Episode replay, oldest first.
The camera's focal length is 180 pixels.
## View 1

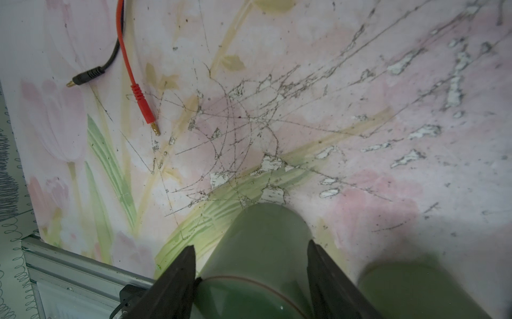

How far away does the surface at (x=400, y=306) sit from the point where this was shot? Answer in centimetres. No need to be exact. 11
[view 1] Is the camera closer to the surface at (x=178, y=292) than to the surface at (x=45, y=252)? yes
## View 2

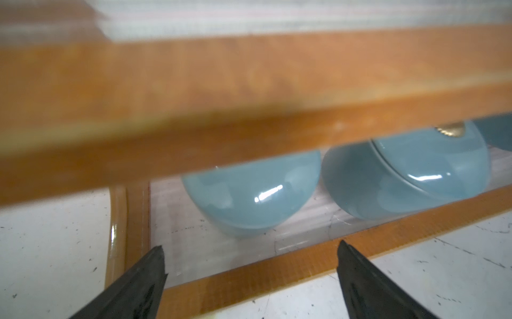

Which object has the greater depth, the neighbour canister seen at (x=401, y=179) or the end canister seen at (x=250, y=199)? neighbour canister
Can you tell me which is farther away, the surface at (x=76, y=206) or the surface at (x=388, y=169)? surface at (x=76, y=206)
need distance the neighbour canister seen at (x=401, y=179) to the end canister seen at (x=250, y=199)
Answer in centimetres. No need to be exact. 9
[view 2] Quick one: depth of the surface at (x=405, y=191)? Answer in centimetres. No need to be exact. 10
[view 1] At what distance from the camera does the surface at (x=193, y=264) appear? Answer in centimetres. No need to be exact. 9
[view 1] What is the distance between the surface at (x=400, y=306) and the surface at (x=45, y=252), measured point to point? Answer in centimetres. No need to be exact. 44
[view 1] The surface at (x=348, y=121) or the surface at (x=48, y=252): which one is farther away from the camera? surface at (x=48, y=252)
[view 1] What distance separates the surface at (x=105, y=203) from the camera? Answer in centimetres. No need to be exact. 22
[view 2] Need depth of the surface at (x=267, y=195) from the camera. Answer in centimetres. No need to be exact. 8
